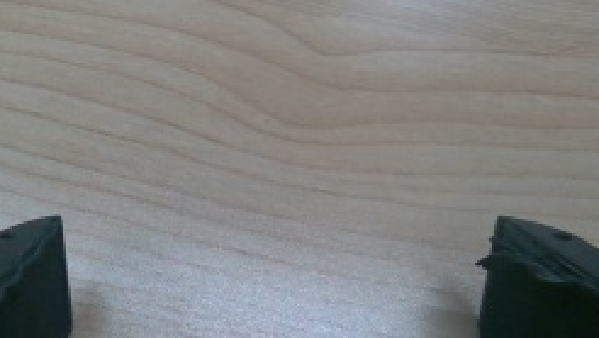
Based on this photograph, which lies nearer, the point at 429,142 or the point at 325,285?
the point at 325,285

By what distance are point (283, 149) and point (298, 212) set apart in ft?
0.055

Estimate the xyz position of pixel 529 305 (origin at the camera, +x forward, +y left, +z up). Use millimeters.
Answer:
(80, -33, -20)

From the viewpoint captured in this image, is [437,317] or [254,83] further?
[254,83]

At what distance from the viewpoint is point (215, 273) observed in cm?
10.5

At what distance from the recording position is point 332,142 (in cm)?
12.7

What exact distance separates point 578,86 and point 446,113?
0.119ft

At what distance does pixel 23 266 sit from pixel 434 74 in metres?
0.109

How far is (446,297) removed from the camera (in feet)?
0.357

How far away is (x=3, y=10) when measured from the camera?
5.52 inches

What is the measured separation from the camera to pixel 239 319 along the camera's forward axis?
10.1 centimetres

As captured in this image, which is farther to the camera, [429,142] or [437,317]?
[429,142]

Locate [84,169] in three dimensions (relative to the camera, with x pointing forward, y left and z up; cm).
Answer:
(11.5, 4.9, 0.0)

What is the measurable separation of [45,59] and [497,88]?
11.5 centimetres

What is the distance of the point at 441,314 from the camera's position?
10.7 cm

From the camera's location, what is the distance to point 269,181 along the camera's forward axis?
11.9 centimetres

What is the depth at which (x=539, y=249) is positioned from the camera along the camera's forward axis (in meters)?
0.082

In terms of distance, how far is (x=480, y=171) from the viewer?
12.7 cm

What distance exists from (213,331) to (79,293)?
0.092ft

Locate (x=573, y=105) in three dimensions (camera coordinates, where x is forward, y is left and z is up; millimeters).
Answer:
(141, -66, 15)

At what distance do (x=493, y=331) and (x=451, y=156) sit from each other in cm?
4.5
